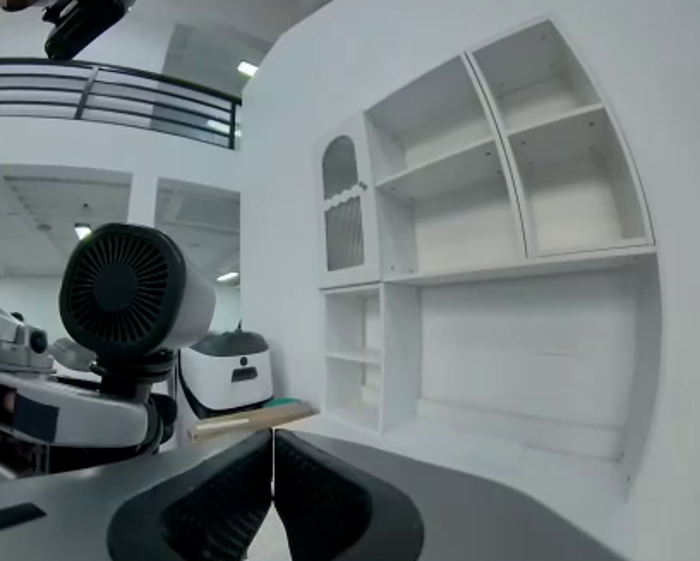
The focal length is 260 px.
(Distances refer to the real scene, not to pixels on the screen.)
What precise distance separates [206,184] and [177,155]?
37.0cm

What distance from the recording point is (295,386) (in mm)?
1476

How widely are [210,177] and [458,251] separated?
6.999 ft

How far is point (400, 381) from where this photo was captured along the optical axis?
86.0 cm

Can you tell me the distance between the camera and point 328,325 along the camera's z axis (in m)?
1.004

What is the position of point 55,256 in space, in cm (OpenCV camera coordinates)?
(-398.9, -47.5, 215.4)

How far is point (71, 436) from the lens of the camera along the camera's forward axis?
0.220 ft

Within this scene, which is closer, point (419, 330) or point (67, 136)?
point (419, 330)

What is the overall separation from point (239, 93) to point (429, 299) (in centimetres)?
354.1

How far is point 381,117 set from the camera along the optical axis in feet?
3.140

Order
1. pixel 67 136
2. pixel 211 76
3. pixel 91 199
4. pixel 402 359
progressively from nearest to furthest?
pixel 402 359 < pixel 67 136 < pixel 91 199 < pixel 211 76

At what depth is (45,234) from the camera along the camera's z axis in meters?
2.034

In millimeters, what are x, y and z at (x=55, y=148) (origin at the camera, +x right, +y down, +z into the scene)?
(-2076, -1108, 1052)

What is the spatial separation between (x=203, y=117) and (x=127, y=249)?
9.693ft

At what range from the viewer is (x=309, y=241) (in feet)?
4.894

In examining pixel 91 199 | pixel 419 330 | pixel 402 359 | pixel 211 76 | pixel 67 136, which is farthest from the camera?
pixel 211 76

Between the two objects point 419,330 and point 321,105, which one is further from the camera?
point 321,105

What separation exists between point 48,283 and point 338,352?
163.36 inches

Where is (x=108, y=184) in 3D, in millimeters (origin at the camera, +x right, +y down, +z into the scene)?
(-2220, -1019, 1748)

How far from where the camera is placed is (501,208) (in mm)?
831

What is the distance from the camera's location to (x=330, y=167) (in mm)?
1020

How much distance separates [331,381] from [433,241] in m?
0.656

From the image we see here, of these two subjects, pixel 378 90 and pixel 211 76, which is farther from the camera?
pixel 211 76
